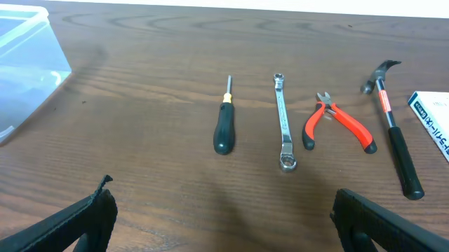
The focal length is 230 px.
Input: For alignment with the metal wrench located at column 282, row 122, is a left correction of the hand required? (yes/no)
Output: no
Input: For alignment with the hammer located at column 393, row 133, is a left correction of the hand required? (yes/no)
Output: no
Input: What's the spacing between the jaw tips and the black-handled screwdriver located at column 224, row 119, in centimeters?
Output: 18.9 cm
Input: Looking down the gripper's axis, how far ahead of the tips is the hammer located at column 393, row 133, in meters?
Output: 0.162 m
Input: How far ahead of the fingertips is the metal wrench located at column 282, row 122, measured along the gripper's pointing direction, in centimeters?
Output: 19.4 cm
